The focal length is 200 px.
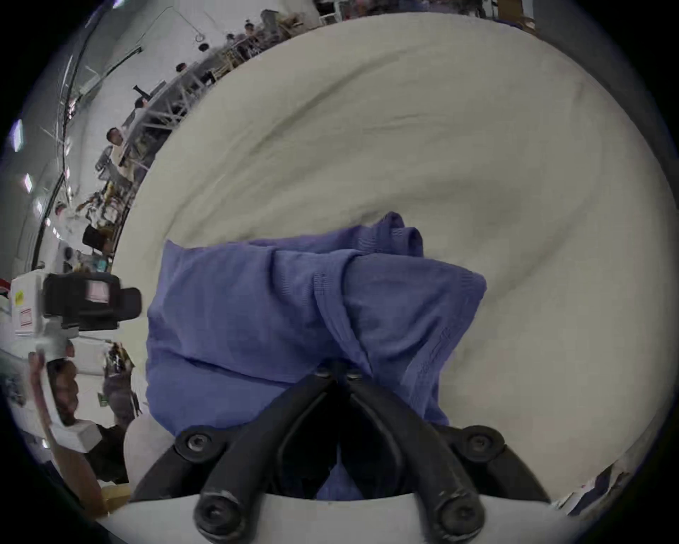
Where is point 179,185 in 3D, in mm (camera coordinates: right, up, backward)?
(-304, 165, -279)

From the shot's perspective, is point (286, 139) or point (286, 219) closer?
point (286, 219)

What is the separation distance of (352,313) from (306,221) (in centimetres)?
7.7

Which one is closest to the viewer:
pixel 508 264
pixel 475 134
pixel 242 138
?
pixel 508 264

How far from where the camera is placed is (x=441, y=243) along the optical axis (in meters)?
0.10

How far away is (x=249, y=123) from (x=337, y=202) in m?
0.24

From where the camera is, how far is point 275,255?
0.394 ft

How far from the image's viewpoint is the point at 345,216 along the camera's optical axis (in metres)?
0.13

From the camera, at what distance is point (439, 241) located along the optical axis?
0.340 ft

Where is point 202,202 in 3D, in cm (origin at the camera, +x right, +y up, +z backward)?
(-17.9, 9.0, -21.2)

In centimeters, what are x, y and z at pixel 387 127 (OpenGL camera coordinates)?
(4.1, 12.2, -13.8)

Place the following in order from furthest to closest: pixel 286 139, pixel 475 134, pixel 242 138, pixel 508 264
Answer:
pixel 242 138, pixel 286 139, pixel 475 134, pixel 508 264

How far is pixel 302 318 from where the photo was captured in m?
0.10

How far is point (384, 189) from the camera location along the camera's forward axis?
0.12 metres

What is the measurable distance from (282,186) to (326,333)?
0.13 metres

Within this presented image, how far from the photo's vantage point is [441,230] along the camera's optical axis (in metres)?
0.10

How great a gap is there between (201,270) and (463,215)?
0.18 meters

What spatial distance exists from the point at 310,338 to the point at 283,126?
0.23 metres

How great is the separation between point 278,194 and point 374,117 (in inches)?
4.48

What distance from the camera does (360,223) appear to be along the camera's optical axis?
128mm

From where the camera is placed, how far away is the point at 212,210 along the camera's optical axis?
0.20 metres

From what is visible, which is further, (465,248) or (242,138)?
(242,138)

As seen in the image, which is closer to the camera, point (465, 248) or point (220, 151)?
point (465, 248)
